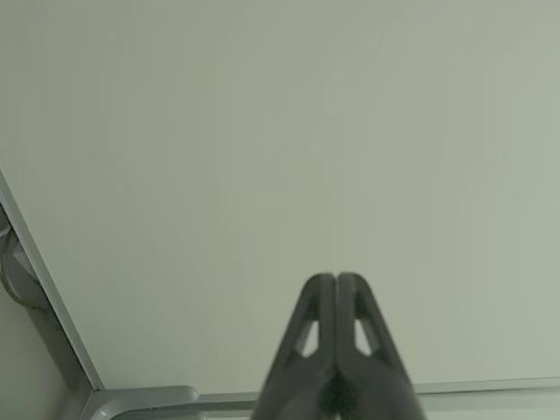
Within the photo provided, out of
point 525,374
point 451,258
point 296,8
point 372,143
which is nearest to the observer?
point 296,8

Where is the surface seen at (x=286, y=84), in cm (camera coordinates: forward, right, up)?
(61.5, 0.9, 14.7)

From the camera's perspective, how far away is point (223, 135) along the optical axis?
65.3 centimetres

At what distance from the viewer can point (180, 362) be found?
0.864 m

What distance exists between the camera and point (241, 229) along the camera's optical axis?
28.35 inches

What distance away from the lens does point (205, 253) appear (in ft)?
2.448

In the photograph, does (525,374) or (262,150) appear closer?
(262,150)

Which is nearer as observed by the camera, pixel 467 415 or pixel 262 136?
pixel 262 136

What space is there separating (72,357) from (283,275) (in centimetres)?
48.2

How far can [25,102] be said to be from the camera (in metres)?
0.657

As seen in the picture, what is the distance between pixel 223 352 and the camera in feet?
2.774

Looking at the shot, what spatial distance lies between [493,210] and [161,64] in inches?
18.00

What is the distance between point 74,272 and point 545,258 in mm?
691

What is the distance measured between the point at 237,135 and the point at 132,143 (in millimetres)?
133

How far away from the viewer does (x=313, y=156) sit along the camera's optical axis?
2.151ft

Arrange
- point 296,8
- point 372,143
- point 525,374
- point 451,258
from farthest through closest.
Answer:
point 525,374 → point 451,258 → point 372,143 → point 296,8

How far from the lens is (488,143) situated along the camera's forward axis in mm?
623

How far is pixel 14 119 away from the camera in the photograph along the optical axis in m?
0.669

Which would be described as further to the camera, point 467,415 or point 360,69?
point 467,415

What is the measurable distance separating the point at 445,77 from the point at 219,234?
0.362 meters

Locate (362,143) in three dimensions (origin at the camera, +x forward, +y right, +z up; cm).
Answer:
(64.1, 10.3, 8.3)

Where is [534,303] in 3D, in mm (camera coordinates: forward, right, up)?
(737, 392, -143)

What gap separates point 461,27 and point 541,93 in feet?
0.423
